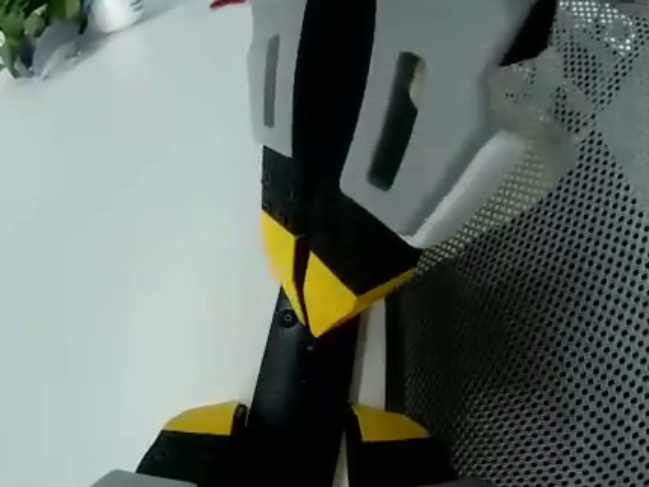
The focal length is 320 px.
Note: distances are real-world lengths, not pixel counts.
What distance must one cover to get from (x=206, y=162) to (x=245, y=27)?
0.301 metres

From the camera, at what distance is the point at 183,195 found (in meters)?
0.186

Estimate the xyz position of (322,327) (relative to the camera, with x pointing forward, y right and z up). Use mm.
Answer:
(112, 0, -30)

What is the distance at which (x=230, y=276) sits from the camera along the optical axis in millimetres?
158

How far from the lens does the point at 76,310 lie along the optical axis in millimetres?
136

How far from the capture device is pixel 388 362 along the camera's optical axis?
0.137 m

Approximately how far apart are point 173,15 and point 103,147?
424mm

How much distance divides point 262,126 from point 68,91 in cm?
39.4

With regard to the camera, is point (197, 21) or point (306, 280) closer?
point (306, 280)

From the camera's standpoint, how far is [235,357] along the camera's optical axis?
13.5 centimetres

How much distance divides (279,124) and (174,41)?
0.405 meters

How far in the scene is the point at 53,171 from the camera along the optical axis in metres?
0.197

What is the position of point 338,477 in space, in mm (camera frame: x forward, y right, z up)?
(104, 8, -94)

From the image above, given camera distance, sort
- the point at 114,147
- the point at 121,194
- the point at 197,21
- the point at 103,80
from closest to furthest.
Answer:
1. the point at 121,194
2. the point at 114,147
3. the point at 103,80
4. the point at 197,21

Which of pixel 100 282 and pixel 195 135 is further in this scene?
pixel 195 135

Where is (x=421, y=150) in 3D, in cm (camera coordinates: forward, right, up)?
(5.8, 1.9, 1.8)

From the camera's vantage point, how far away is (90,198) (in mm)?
181

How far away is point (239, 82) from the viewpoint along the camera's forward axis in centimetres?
26.9

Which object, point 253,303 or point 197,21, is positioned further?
point 197,21

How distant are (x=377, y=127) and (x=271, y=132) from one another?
40 mm

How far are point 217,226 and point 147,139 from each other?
0.382 ft

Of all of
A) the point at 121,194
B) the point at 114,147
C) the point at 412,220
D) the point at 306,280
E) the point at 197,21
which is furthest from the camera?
the point at 197,21

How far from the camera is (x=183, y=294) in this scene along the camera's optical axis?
150 millimetres
